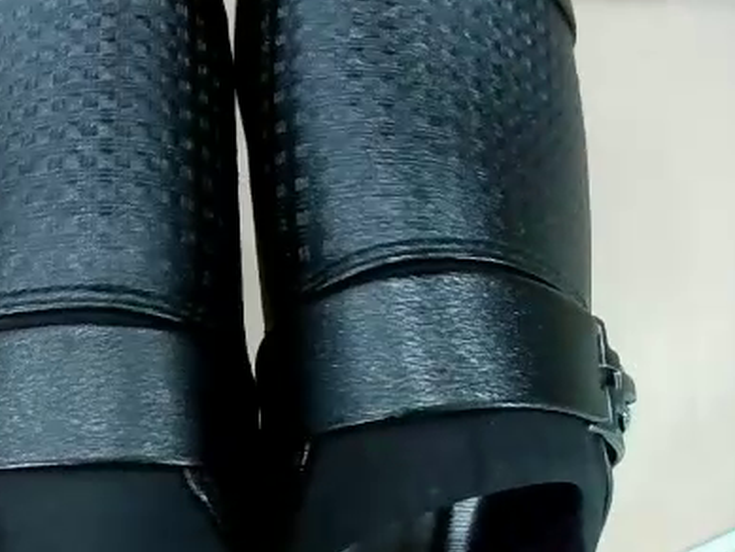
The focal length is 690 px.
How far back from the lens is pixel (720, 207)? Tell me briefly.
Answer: It's 0.344 m away.
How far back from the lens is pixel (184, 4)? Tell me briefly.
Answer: It's 0.122 m away.
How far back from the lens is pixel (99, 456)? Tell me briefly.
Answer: It's 0.095 m away.
